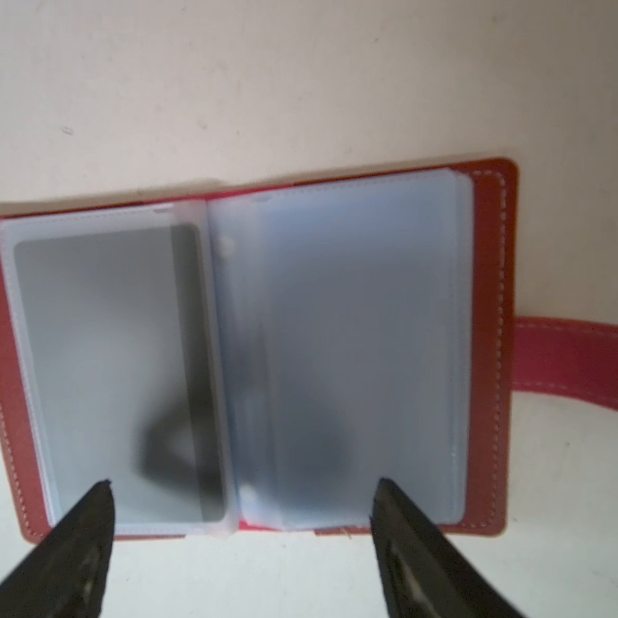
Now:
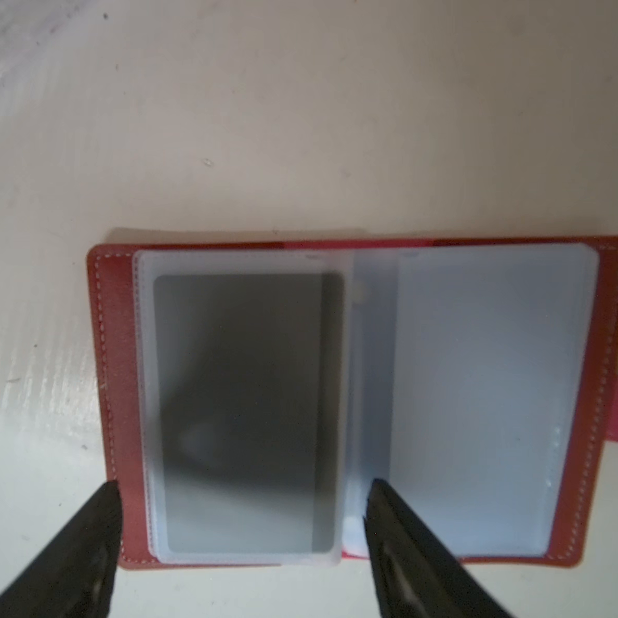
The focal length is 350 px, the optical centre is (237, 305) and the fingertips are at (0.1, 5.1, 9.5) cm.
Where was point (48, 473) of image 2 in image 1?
out of view
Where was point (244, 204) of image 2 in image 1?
[105, 167]
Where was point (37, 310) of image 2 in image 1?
out of view
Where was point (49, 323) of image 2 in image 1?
out of view
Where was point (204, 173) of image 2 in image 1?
[64, 141]
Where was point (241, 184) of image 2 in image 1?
[100, 147]
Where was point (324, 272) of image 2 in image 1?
[173, 225]
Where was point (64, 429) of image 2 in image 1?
out of view
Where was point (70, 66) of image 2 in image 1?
out of view
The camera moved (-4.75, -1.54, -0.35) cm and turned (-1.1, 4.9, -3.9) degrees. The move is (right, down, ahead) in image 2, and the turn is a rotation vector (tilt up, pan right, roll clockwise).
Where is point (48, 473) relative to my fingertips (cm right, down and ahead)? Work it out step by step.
Match in image 1: out of view, so can't triangulate
Depth ~ 11.9 cm
Right of the camera ~ -6.5 cm
Down from the camera ~ 5.4 cm
Offset = (right, down, depth) - fingertips = (-6.5, 5.4, 11.9) - (0.1, 5.1, 9.5) = (-6.6, 0.3, 2.4) cm
Is that point where the fingertips would close? no
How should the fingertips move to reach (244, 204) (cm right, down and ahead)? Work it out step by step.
Match in image 1: (105, 167)
Lens distortion: small
Without the rotation = (105, 167) rotated by (1.1, -4.9, 3.9) degrees = (79, 144)
Shift in x = 79 - 244 = -165 px
Pixels from centre = 79 - 237 = -158 px
Depth = (focal length * move right - pixels from centre * move ahead) / shift = (350 * (-4.75) - (-158) * (-0.35)) / (-165) = (-1662.5 - 55.3) / (-165) = -1717.8 / (-165) = 10.4 cm
Right of the camera ~ 0.2 cm
Down from the camera ~ -2.8 cm
Offset = (right, down, depth) - fingertips = (0.2, -2.8, 10.4) - (0.1, 5.1, 9.5) = (0.1, -7.9, 0.9) cm
Is that point where the fingertips would close? no
